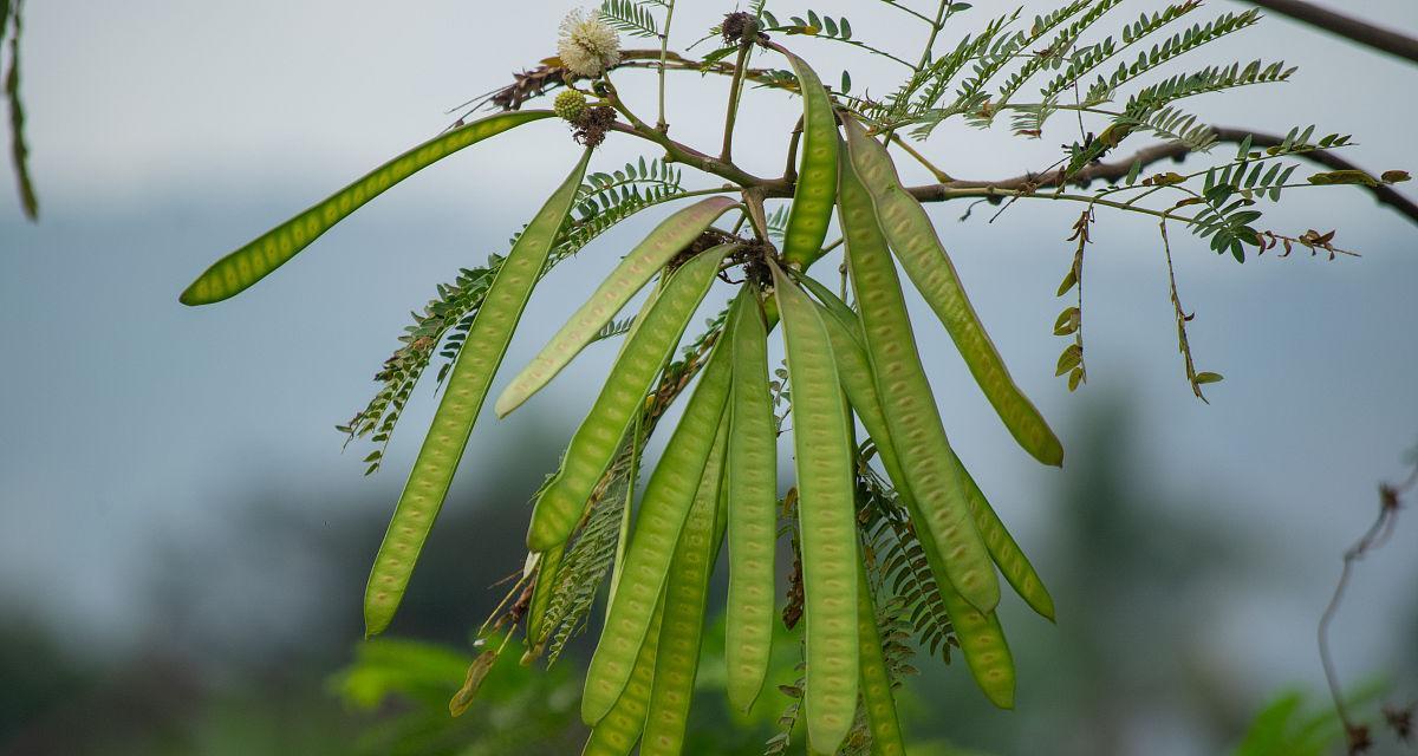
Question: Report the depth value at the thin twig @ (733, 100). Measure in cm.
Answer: 49.1 cm.

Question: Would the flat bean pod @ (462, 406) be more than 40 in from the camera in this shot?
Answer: Nope.

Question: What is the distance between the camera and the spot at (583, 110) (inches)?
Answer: 18.8 in.

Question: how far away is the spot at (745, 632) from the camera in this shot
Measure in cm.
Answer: 43.1 cm.

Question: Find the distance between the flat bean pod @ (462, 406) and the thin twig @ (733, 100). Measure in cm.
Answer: 13.2 cm.

